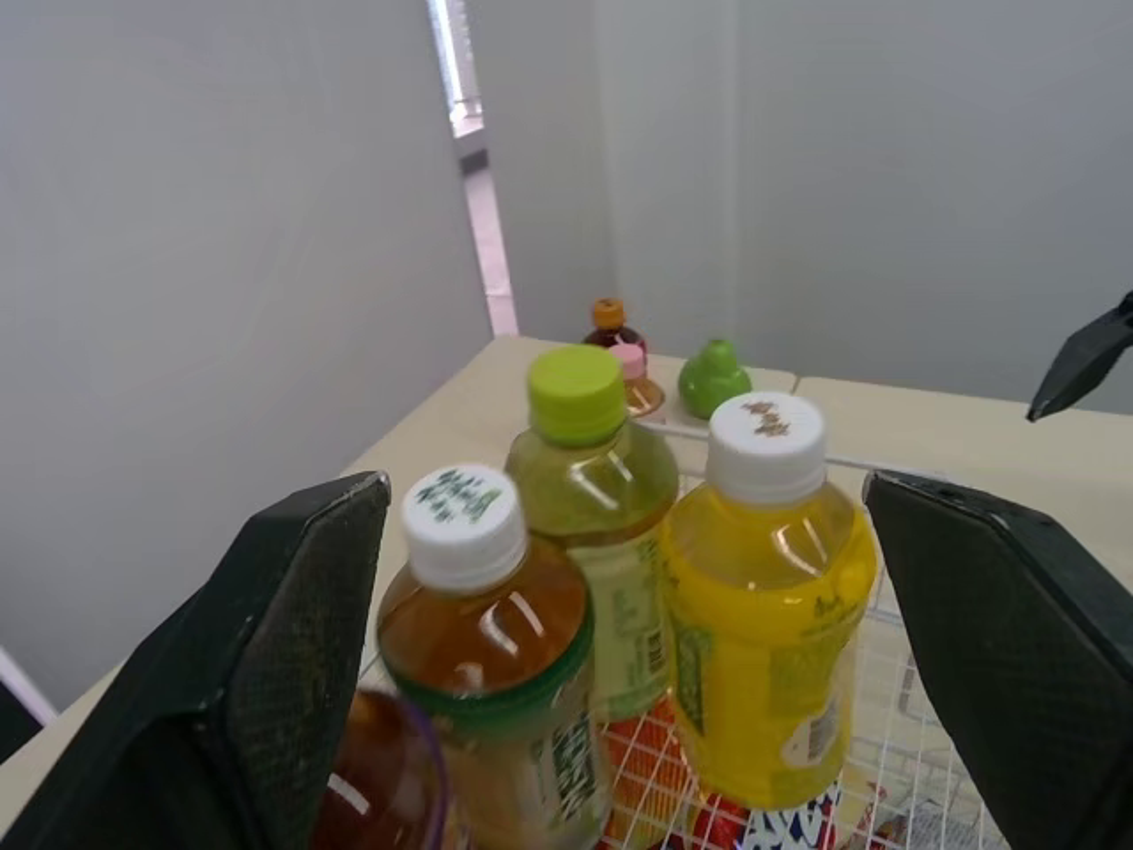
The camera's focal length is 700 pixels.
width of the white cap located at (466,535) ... 3.2 cm.
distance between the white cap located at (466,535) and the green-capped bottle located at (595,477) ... 6.2 cm.
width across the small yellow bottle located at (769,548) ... 5.3 cm.
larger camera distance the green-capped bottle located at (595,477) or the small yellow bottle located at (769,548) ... The green-capped bottle.
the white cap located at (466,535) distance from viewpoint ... 18.8 cm.
